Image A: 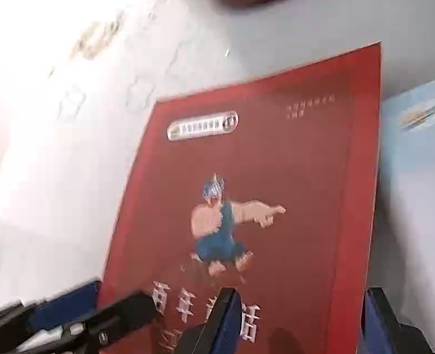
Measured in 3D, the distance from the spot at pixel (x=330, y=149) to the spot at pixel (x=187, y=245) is 78mm.
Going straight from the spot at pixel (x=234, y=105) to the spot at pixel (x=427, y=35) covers 126mm.
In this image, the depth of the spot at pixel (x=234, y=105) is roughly 186mm.
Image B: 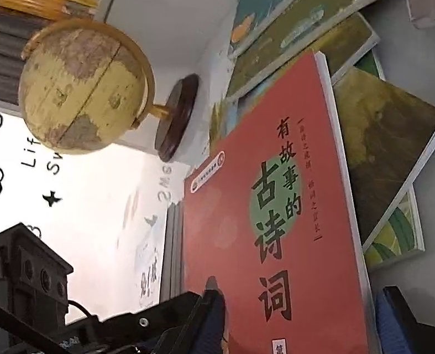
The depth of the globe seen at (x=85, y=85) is 385mm.
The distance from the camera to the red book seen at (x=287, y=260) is 148mm.
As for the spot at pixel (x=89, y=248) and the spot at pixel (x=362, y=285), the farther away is the spot at pixel (x=89, y=248).
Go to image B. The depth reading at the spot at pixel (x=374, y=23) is 152mm.
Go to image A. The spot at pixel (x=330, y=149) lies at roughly 135mm from the camera.
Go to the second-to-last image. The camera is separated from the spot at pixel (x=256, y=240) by 136mm.
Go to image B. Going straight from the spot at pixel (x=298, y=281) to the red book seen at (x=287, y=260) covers 12mm.
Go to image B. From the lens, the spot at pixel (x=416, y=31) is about 125mm away.
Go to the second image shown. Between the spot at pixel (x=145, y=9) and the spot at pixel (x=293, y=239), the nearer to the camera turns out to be the spot at pixel (x=293, y=239).
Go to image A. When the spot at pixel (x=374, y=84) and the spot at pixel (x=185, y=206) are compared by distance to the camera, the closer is the spot at pixel (x=374, y=84).
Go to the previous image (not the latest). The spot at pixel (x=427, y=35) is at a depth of 166mm.
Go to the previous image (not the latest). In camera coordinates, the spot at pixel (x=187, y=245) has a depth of 159mm.
